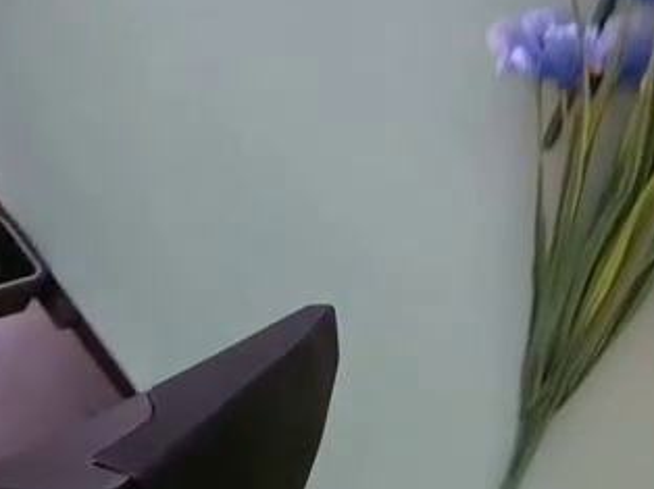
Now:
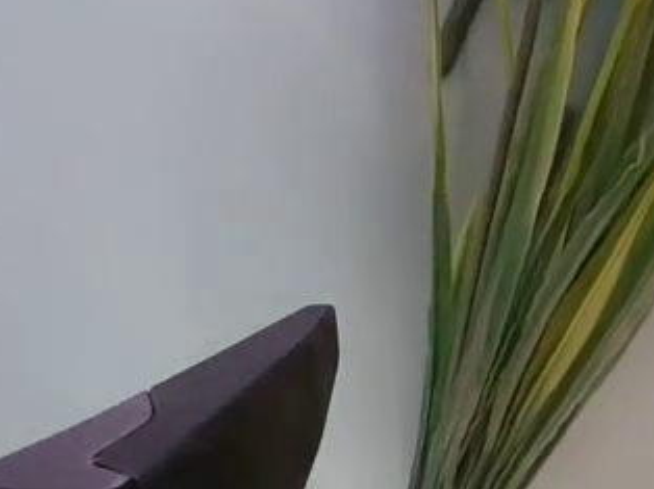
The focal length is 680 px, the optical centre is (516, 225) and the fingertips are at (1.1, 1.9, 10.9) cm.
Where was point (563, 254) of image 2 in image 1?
[593, 238]
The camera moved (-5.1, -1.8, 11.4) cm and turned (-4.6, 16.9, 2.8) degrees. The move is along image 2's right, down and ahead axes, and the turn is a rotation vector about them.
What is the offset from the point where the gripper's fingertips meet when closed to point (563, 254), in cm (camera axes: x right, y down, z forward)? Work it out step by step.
Same point in image 1: (593, 238)
Lens distortion: small
Corrected for the turn = (593, 238) rotated by (4.6, -16.9, -2.8) degrees = (390, 184)
Parallax in x = 390 − 563 = -173 px
Pixels from centre = 390 − 516 = -126 px
Depth = (focal length × move right − pixels from centre × move ahead) ÷ parallax = (680 × (-5.1) − (-126) × 11.4) ÷ (-173) = (-3468 − (-1436.4)) ÷ (-173) = -2031.6 ÷ (-173) = 11.7 cm
Right of the camera = (x − centre x) × depth ÷ focal length = (563 − 516) × 11.7 ÷ 680 = 0.8 cm
Down from the camera = (y − centre y) × depth ÷ focal length = (254 − 225) × 11.7 ÷ 680 = 0.5 cm
Offset = (right, down, depth) − fingertips = (0.8, 0.5, 11.7) − (1.1, 1.9, 10.9) = (-0.3, -1.4, 0.8) cm
Between the fingers? maybe
